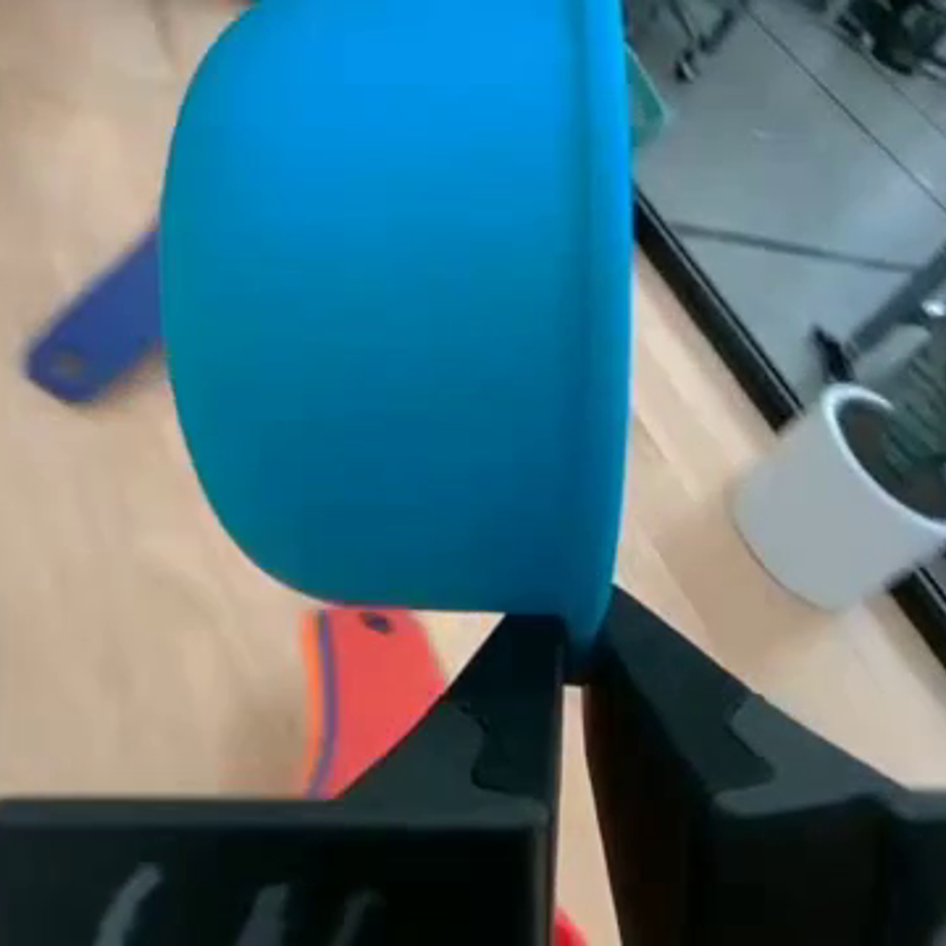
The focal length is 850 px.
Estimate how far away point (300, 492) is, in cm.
8.9
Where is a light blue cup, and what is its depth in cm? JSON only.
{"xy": [398, 206], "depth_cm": 7.8}
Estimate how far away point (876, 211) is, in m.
3.975
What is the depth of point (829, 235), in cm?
346.8
